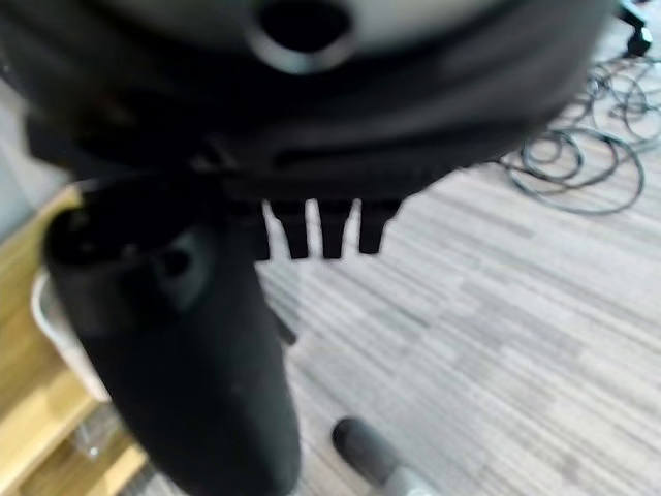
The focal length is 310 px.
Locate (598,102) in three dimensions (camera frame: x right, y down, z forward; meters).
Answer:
(0.643, -0.372, 0.746)

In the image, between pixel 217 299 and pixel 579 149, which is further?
pixel 579 149

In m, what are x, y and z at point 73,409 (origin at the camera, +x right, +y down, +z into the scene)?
(-0.292, 0.173, 0.357)

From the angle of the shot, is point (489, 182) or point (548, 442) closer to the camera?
point (548, 442)

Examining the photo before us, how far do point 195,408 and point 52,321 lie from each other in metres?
0.41

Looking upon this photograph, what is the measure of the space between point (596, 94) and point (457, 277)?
0.61 m

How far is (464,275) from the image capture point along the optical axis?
0.61 metres

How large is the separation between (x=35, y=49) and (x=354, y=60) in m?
0.05

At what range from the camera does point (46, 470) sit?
48.9 cm

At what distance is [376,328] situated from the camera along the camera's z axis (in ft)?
1.94

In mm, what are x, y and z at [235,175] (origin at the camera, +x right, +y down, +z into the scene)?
(-19, -17, 64)

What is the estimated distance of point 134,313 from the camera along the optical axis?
0.213 feet

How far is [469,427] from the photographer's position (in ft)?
1.59

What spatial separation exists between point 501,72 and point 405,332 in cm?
55.8

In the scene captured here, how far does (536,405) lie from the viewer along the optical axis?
0.48 meters

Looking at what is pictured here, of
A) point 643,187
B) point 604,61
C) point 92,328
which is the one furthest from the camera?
point 604,61

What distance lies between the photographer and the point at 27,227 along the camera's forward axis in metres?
0.42

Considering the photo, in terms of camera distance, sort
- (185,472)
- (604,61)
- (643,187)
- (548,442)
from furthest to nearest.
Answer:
1. (604,61)
2. (643,187)
3. (548,442)
4. (185,472)

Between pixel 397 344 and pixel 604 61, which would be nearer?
pixel 397 344

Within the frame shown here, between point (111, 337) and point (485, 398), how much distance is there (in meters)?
0.56

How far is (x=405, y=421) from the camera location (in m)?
0.51

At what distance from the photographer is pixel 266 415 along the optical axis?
9.6cm

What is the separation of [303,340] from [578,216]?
23.28 inches
